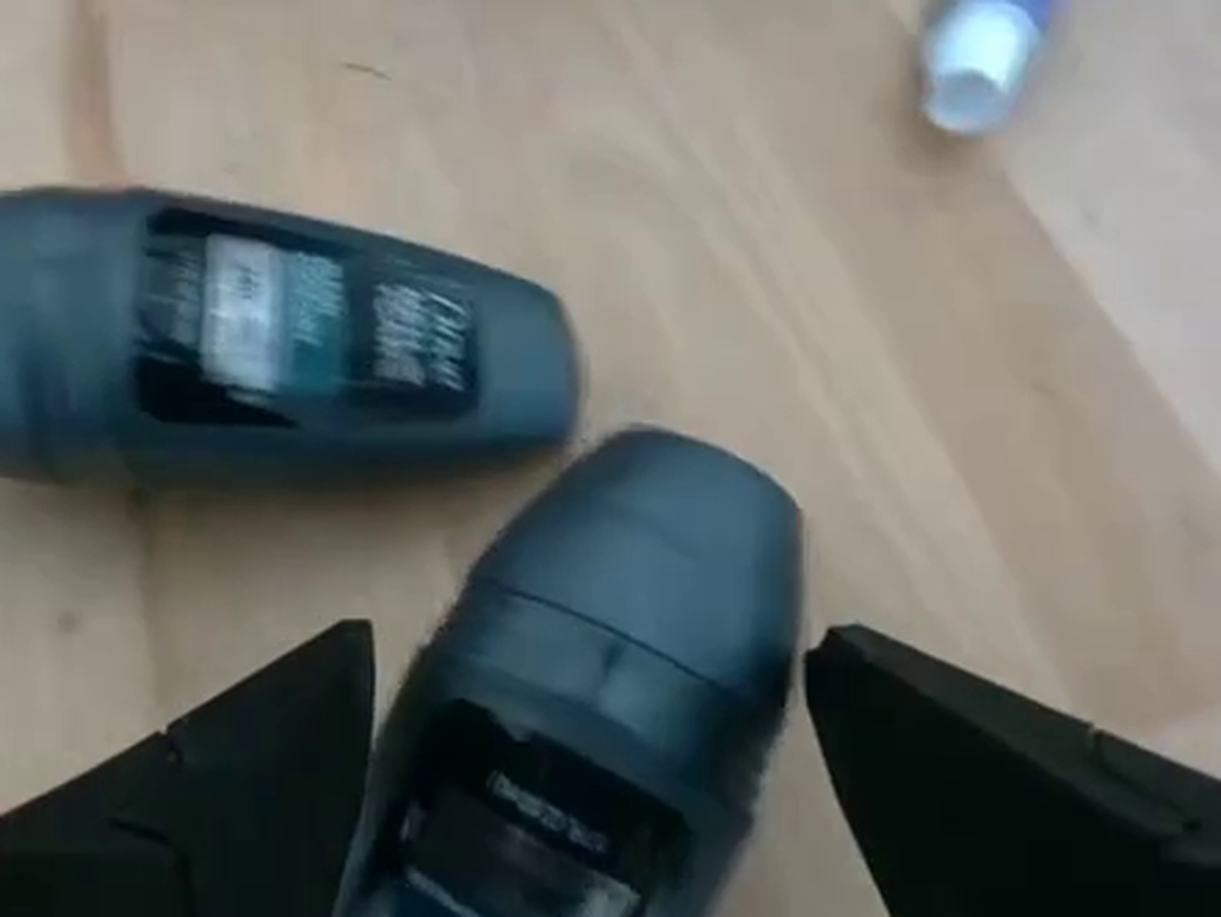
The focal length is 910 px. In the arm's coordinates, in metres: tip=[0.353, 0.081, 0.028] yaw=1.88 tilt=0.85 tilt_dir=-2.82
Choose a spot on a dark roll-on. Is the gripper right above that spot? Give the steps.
Dark roll-on: pixel (564, 747)
Where the gripper would land: (586, 657)
Gap right in the picture ≈ -0.003 m
Gap up in the picture ≈ -0.014 m
Picture right, in the arm's axes = (cos(yaw), sin(yaw)) = (cos(1.88), sin(1.88)) = (-0.304, 0.953)
Picture up, in the arm's axes = (-sin(yaw), cos(yaw)) = (-0.953, -0.304)
Move = gap right × picture right + gap up × picture up = -0.003 × (-0.304, 0.953) + (-0.014) × (-0.953, -0.304) = (0.014, 0.001) m
New position = tip + move = (0.353, 0.081) + (0.014, 0.001) = (0.367, 0.082) m
Length of the move = √(0.014² + 0.001²) = 0.014 m
Lined up (within 0.02 m)? 0.014 < 0.02, so yes
